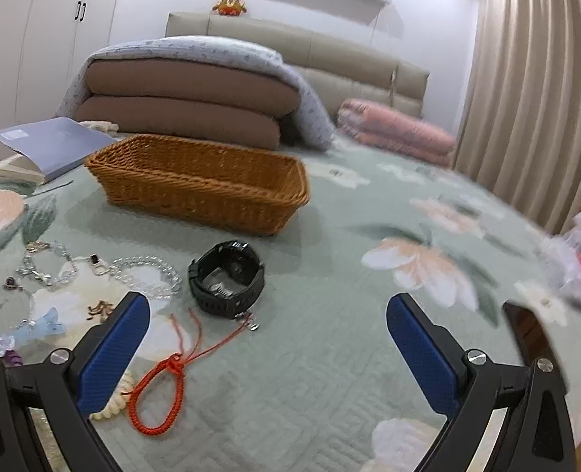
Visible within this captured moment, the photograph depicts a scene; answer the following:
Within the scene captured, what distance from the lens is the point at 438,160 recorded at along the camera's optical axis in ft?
4.662

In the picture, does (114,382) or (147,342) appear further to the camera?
(147,342)

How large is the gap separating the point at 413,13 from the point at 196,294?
8.341 ft

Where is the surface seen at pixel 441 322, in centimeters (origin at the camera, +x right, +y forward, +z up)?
(16.4, 27.1, -9.6)

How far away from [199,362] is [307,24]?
7.108 ft

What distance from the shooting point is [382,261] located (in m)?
0.358

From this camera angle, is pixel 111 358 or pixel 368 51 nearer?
pixel 111 358

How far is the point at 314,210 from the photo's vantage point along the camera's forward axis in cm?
45.5

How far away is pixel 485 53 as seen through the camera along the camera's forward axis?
1.544 meters

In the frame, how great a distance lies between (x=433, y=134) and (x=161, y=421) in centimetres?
162.4

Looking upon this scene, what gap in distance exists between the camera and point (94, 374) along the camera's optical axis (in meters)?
0.059

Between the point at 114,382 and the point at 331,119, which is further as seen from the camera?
the point at 331,119

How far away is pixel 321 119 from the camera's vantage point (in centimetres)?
82.2

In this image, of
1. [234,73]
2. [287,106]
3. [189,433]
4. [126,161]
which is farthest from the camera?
[287,106]

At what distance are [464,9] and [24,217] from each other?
3.063 metres

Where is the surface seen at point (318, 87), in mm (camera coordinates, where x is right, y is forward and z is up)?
(198, 1685, 964)

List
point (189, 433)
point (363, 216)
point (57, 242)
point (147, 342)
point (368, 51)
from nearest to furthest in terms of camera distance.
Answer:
point (189, 433), point (147, 342), point (57, 242), point (363, 216), point (368, 51)

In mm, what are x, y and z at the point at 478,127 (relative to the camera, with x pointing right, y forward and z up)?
(1502, 1785, 804)

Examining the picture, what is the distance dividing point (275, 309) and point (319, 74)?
1.833 m

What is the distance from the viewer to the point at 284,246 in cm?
34.0

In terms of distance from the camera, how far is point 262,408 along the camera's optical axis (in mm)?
160

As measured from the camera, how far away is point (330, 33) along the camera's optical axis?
5.538 ft

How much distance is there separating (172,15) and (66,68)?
2.543 ft
